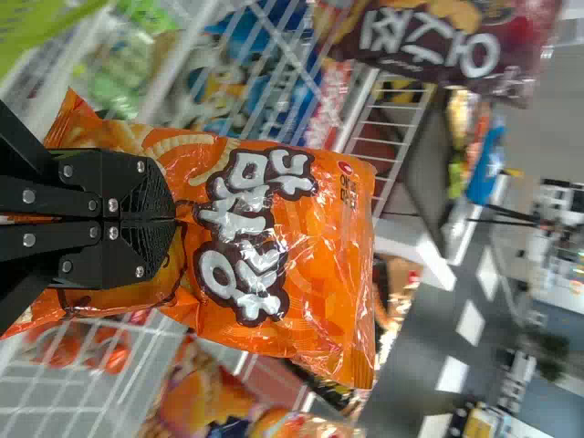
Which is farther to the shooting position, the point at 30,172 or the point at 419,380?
the point at 419,380

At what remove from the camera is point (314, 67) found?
0.466 metres

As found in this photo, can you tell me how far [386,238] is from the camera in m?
1.891

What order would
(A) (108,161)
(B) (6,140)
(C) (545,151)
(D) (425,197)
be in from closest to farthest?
(B) (6,140) → (A) (108,161) → (D) (425,197) → (C) (545,151)

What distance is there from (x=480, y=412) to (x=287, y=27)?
7.201 meters

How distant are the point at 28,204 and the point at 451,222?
1550 mm

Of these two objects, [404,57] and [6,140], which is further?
[404,57]

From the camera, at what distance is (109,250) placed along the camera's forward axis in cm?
12.8

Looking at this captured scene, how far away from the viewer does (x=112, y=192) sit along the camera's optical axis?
0.128 metres

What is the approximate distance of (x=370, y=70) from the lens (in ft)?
1.728

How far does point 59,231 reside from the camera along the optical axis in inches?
4.11

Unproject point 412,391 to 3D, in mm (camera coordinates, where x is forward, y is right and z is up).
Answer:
(4238, 1386, -2084)

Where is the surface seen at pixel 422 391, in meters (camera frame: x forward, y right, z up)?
(4.477, 1.590, -2.191)

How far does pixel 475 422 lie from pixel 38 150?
730.1 cm

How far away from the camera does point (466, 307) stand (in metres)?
4.959

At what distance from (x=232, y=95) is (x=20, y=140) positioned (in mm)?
417

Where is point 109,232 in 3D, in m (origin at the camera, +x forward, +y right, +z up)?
(0.126, -0.066, -0.005)

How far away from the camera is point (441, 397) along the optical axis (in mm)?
5110

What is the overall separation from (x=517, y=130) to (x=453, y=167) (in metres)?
0.832

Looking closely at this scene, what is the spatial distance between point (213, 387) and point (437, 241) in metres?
1.370

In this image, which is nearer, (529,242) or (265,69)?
(265,69)

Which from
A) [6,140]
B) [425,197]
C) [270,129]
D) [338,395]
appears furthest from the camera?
[425,197]

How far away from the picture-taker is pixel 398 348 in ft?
11.946
